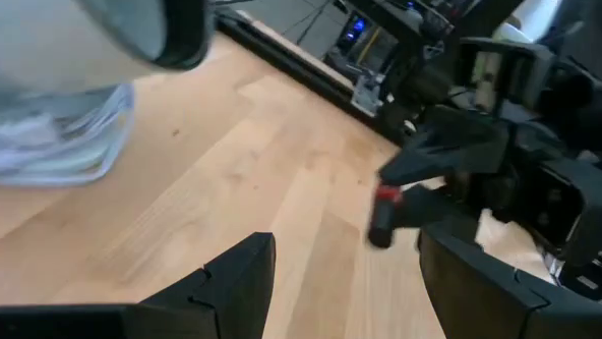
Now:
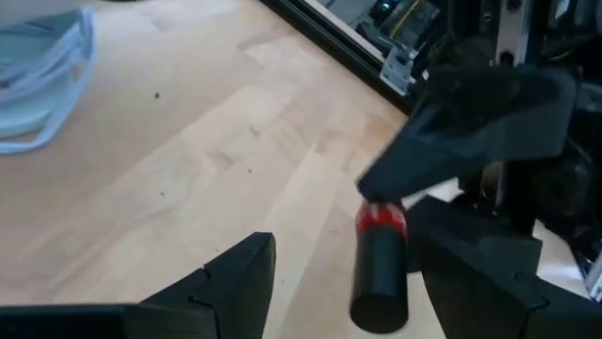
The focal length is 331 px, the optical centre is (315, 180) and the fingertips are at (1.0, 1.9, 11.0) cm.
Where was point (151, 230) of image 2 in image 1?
[188, 235]
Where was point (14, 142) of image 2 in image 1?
[84, 174]
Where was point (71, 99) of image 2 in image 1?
[121, 139]
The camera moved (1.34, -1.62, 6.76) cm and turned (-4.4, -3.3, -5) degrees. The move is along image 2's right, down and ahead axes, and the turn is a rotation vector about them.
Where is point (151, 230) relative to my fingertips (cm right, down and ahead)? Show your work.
Same point in image 1: (188, 235)
Lens distortion: small
Corrected for the turn = (188, 235) rotated by (4.4, 3.3, 5) degrees = (207, 198)
Disparity in x = 207 - 151 = 56 px
Pixels from centre = 207 - 315 = -108 px
Depth = (focal length × move right - pixels from centre × move ahead) / disparity = (331 × 1.34 - (-108) × 6.76) / 56 = (443.54 - (-730.08)) / 56 = 1173.62 / 56 = 21.0 cm
Right of the camera ≈ -10.6 cm
Down from the camera ≈ 3.2 cm
Offset = (right, down, depth) - fingertips = (-10.6, 3.2, 21.0) - (1.0, 1.9, 11.0) = (-11.6, 1.3, 10.0) cm
Between the fingers? no
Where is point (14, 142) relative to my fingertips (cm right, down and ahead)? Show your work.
Same point in image 1: (84, 174)
Lens distortion: small
Corrected for the turn = (84, 174) rotated by (4.4, 3.3, 5) degrees = (112, 130)
Disparity in x = 112 - 14 = 98 px
Pixels from centre = 112 - 315 = -203 px
Depth = (focal length × move right - pixels from centre × move ahead) / disparity = (331 × 1.34 - (-203) × 6.76) / 98 = (443.54 - (-1372.28)) / 98 = 1815.82 / 98 = 18.5 cm
Right of the camera ≈ -17.1 cm
Down from the camera ≈ -2.2 cm
Offset = (right, down, depth) - fingertips = (-17.1, -2.2, 18.5) - (1.0, 1.9, 11.0) = (-18.1, -4.1, 7.5) cm
Between the fingers? no
